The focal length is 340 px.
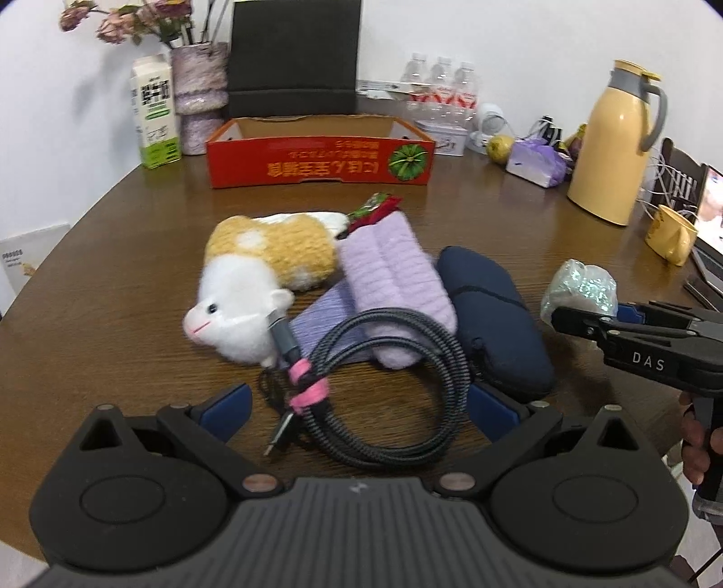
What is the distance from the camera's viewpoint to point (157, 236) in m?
0.330

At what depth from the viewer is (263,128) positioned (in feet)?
1.915

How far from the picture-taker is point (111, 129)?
0.583m

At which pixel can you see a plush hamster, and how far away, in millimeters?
(253, 281), 197 millimeters

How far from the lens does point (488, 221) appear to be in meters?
0.410

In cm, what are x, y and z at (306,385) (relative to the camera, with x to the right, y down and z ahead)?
(-2.6, 4.1, 16.2)

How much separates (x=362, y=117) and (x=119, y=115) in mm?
597

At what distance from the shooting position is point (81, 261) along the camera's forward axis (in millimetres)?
288

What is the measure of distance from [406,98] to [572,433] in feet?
2.264

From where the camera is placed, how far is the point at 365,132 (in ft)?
2.051

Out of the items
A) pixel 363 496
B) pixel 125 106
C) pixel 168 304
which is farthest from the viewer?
pixel 125 106

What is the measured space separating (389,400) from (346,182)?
358mm

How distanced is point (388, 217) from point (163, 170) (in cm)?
52.1

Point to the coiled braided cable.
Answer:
(384, 385)

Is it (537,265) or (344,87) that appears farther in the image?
(344,87)

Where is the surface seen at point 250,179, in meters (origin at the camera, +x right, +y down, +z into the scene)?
(-0.154, -0.172, 0.437)

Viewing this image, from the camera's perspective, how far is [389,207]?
1.046 feet

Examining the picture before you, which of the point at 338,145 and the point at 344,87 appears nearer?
the point at 338,145

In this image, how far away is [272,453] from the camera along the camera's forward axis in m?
0.160
